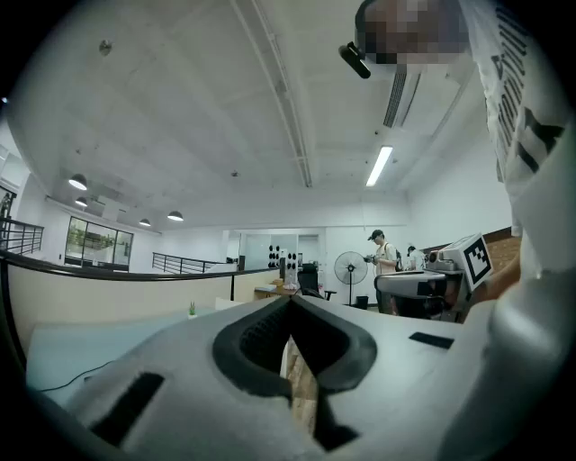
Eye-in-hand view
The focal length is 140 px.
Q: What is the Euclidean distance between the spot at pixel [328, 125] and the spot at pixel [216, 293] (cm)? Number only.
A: 302.6
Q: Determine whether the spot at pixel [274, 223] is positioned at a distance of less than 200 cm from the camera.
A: no
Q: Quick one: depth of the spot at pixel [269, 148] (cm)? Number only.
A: 281.1
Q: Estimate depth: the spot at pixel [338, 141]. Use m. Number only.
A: 2.369
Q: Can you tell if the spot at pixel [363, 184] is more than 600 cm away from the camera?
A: no
